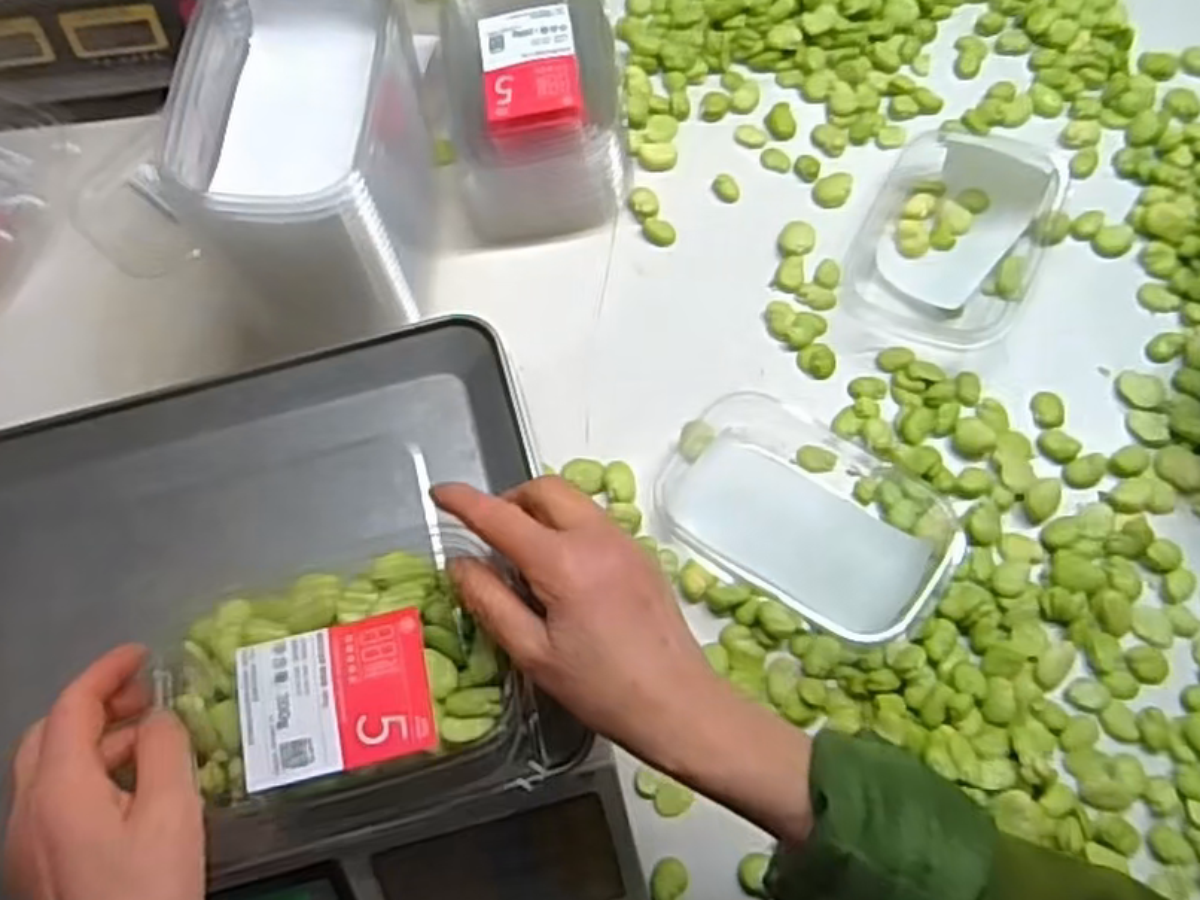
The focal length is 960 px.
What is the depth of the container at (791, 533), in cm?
57.0
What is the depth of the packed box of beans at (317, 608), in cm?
42.6
